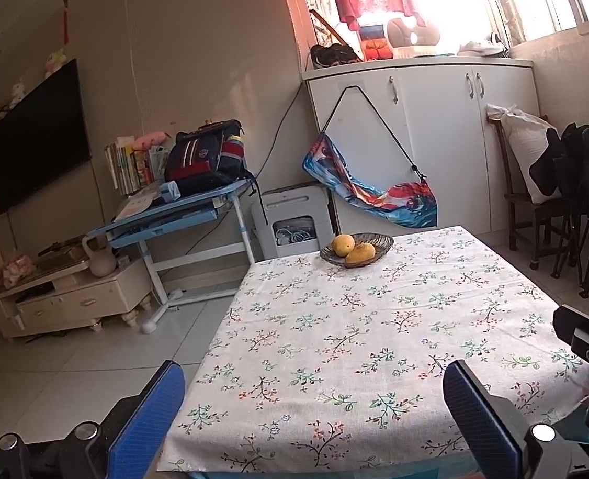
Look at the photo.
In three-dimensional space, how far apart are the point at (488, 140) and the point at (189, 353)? Approx. 169 cm
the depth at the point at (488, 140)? Approx. 132 cm
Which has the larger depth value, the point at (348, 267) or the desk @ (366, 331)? The point at (348, 267)
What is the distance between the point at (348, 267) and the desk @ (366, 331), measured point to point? Approx. 22 cm
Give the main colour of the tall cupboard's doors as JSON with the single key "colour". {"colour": "white"}
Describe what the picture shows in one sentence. A gripper with two blue-faced fingers faces a table with a floral cloth and a dark bowl of yellowish items, in a room with a blue desk holding books and a bag, a low TV stand and a tall white cupboard.
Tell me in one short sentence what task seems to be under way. The gripper seems to be approaching a table, perhaps to handle the items in the dark bowl on it.
